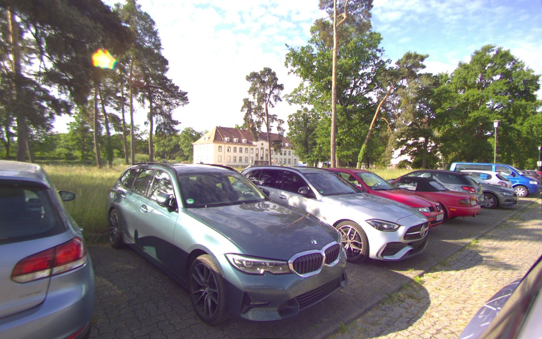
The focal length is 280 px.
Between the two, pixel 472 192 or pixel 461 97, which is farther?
pixel 461 97

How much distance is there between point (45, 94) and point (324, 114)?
47.8 m

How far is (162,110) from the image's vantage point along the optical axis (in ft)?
153

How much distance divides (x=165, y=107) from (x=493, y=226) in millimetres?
48718

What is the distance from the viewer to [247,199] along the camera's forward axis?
4.06m

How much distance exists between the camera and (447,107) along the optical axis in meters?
61.4

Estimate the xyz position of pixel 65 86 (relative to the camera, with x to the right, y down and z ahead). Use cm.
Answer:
(-477, -181, 664)

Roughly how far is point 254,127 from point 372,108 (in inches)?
936

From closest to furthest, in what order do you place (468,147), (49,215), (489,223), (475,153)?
(49,215) < (489,223) < (468,147) < (475,153)

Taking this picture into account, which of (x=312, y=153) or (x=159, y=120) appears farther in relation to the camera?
(x=312, y=153)

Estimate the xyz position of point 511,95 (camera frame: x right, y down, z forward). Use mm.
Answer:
(50507, -14110, 58017)

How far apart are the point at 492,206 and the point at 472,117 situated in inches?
2304

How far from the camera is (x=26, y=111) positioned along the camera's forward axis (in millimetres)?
5815

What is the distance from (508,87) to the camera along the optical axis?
5361 centimetres

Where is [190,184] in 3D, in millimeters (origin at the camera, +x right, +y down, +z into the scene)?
(-1558, 353, 5678)

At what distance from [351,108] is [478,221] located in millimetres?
43786

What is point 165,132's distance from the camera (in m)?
45.8

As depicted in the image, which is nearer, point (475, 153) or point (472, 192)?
point (472, 192)

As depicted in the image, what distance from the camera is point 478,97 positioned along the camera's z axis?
55.0m

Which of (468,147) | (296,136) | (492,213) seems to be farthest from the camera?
(296,136)

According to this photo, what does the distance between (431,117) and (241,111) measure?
123 feet

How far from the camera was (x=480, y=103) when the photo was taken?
61.9 m

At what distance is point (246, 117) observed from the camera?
189 feet
